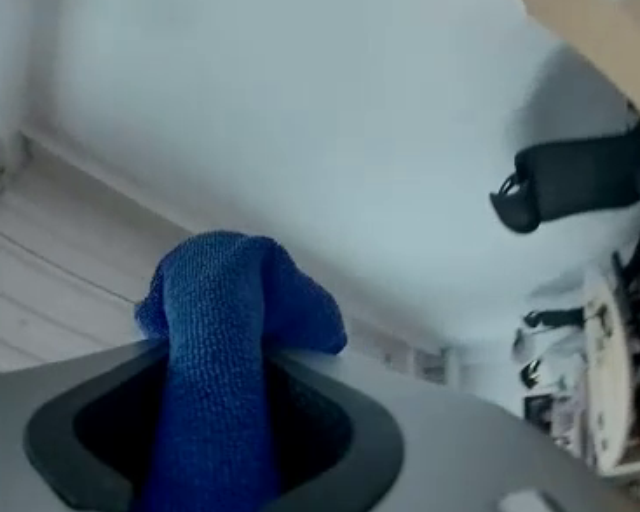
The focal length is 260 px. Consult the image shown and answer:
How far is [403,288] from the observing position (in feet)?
7.38

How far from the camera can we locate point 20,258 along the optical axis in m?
0.85

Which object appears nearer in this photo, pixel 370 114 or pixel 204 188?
pixel 370 114

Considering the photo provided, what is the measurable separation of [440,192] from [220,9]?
1.16 metres

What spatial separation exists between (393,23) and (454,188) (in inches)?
31.21

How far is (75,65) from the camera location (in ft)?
1.82

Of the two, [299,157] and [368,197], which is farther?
[368,197]

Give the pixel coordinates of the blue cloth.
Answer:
(217,370)

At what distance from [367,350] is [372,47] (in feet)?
10.61

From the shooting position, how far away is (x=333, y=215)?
56.30 inches

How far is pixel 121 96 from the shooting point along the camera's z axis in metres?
0.73

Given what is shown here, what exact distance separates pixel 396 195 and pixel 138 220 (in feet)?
4.82

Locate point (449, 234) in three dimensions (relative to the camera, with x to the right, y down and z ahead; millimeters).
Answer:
(737, -106, 1551)

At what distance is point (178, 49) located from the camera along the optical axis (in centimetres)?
61.6

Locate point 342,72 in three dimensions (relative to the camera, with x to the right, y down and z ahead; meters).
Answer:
(0.109, -0.572, 0.751)

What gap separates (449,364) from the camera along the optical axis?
4.36 metres

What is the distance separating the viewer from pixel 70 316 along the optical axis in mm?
1069

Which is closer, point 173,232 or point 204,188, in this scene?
point 204,188
